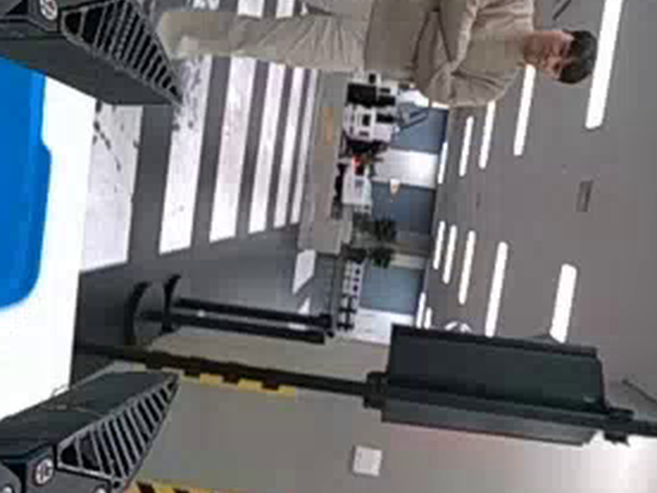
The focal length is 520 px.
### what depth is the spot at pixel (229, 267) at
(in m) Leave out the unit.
3.58

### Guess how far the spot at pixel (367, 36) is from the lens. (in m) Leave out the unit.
2.15

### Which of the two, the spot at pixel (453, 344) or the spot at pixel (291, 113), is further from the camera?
spot at pixel (291, 113)

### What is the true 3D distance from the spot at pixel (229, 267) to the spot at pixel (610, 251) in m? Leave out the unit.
2.61

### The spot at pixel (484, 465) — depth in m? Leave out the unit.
2.26

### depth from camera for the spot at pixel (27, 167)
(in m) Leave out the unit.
0.38

